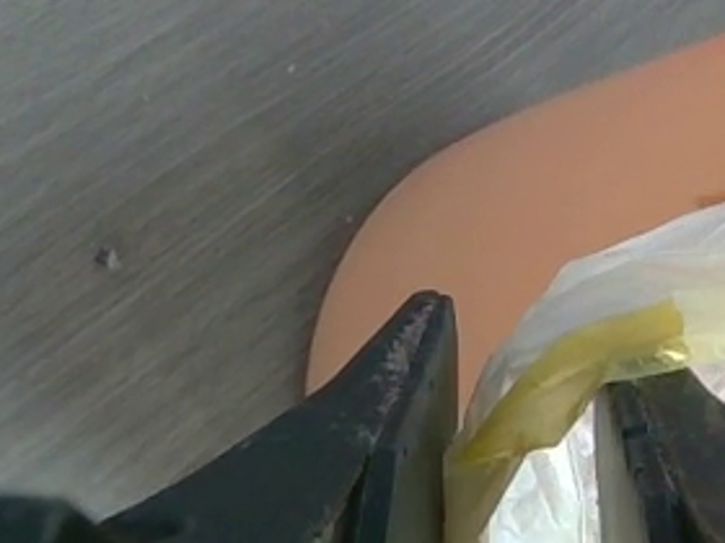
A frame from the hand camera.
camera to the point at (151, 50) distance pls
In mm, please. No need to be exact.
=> 384
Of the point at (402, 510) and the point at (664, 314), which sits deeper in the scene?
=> point at (664, 314)
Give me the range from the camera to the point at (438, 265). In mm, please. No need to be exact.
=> 319
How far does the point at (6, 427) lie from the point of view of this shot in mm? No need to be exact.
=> 359
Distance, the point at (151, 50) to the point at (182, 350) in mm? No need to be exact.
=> 100
